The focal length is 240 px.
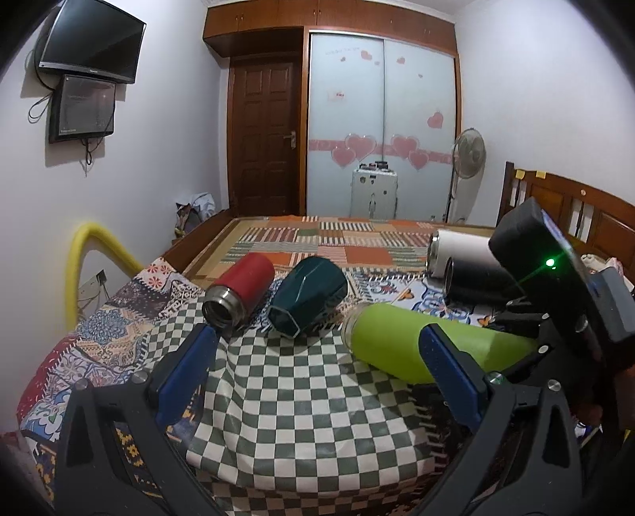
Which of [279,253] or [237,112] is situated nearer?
[279,253]

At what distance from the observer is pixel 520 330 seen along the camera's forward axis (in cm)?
13.0

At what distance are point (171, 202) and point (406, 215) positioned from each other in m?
2.12

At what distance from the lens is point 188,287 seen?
52.6cm

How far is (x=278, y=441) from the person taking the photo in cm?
14.3

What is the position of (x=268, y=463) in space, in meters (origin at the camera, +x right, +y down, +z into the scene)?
(-0.035, 0.146, 0.123)

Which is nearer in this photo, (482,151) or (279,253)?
(279,253)

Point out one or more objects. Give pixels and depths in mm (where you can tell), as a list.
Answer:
- white cup [460, 250]: 346 mm
- black cup [476, 282]: 292 mm
- red cup [238, 293]: 262 mm
- yellow tube [72, 270]
- wooden headboard [576, 206]
- patterned bedspread [357, 246]: 1042 mm

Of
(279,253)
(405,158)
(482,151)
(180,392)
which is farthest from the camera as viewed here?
(405,158)

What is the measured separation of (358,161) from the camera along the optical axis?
2.09 metres

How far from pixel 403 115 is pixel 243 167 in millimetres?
1844

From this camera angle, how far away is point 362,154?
6.780 ft

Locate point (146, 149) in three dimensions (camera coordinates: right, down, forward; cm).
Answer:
(-112.0, -69.5, 119.0)

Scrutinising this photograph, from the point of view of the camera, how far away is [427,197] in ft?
7.21

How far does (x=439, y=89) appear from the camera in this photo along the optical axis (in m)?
1.76

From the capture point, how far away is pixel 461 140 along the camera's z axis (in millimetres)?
1493

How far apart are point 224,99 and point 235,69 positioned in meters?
0.41

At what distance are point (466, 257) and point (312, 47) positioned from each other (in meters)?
2.34
